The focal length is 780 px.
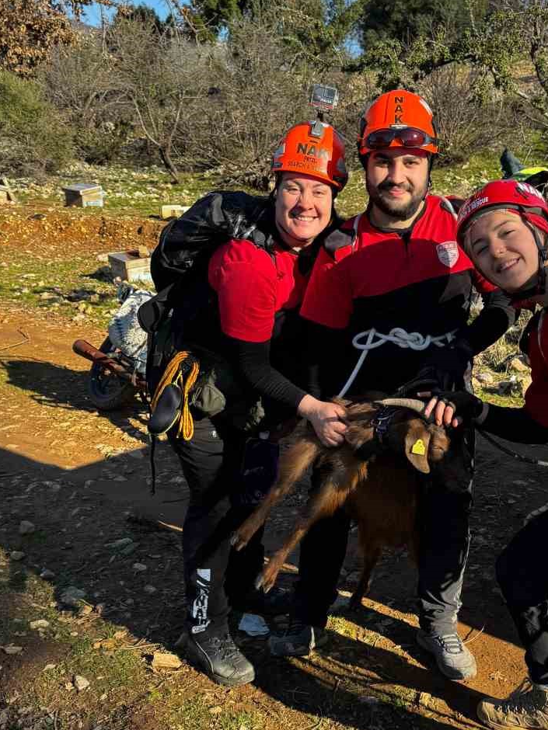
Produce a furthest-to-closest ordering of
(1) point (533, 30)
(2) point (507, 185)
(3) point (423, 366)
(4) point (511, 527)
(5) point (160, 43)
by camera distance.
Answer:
(5) point (160, 43) > (1) point (533, 30) > (4) point (511, 527) > (3) point (423, 366) > (2) point (507, 185)

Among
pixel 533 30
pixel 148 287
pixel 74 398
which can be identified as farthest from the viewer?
pixel 533 30

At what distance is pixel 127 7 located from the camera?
14941mm

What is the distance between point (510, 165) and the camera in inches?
210

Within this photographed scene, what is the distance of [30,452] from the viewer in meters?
6.15

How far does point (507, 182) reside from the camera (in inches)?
103

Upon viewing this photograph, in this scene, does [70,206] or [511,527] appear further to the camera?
[70,206]

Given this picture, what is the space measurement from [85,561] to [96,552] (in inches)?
4.4

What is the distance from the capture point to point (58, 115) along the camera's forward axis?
807 inches

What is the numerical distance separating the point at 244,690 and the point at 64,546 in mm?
1733

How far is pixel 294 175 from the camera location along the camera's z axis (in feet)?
9.85

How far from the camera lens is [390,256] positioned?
3120 mm

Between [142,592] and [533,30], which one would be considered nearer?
[142,592]

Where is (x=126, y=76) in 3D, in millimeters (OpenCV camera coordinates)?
(-3844, -7590, 21009)

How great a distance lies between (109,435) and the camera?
6.59m

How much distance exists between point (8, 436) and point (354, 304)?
416 centimetres

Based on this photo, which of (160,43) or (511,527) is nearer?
(511,527)

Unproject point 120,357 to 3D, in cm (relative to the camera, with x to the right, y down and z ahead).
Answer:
(-134, -6, 701)

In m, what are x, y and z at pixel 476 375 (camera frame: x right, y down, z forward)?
(1.98, 0.10, 7.45)

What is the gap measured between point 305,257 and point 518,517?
256 cm

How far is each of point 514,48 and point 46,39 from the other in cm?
994

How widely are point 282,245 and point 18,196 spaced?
14842 mm

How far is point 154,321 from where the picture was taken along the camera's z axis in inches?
134
